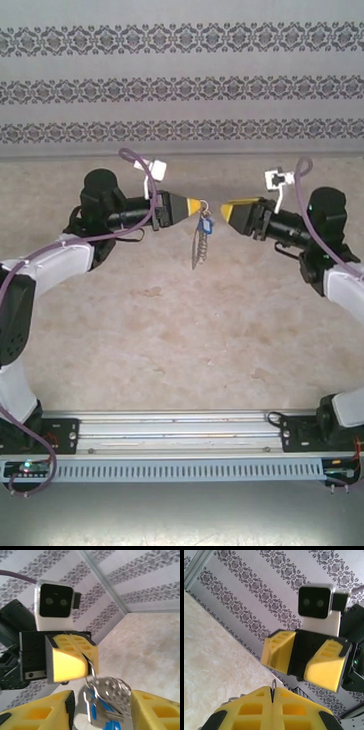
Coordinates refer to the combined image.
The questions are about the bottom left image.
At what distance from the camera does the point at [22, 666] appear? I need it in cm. Its depth is about 18.3cm.
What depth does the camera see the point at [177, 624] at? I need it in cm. Close to 48.8cm.
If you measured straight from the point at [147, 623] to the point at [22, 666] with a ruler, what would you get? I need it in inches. It's about 22.0in.
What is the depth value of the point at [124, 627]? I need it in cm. It's roughly 74.3cm from the lens.
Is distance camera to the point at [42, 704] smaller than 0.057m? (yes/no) no
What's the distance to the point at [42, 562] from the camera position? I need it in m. Looks like 0.713m.
